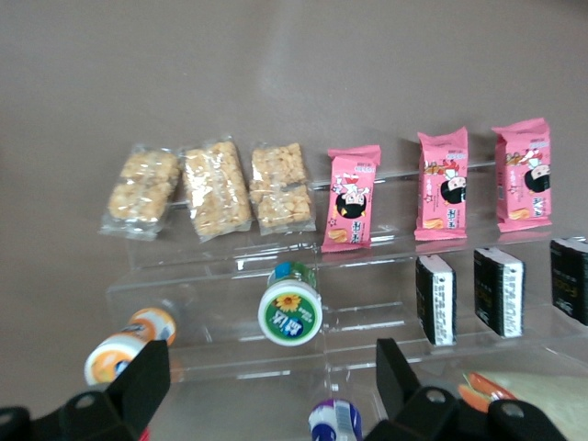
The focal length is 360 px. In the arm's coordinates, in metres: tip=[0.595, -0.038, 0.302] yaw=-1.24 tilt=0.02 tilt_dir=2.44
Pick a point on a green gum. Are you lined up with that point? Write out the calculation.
Green gum: pixel (289, 310)
Where the gripper would land: (295, 230)
Offset right in the picture ≈ -0.001 m
Offset up in the picture ≈ -0.042 m
Picture right, in the arm's axes = (cos(yaw), sin(yaw)) = (cos(-1.24), sin(-1.24)) = (0.325, -0.946)
Picture up, in the arm's axes = (-sin(yaw), cos(yaw)) = (0.946, 0.325)
Move = offset right × picture right + offset up × picture up = -0.001 × (0.325, -0.946) + (-0.042) × (0.946, 0.325) = (-0.040, -0.013) m
Goal = tip + move = (0.595, -0.038) + (-0.040, -0.013) = (0.555, -0.051) m
Length of the move = √((-0.040)² + (-0.013)²) = 0.042 m
Lined up (within 0.02 m)? 0.042 ≥ 0.02, so no
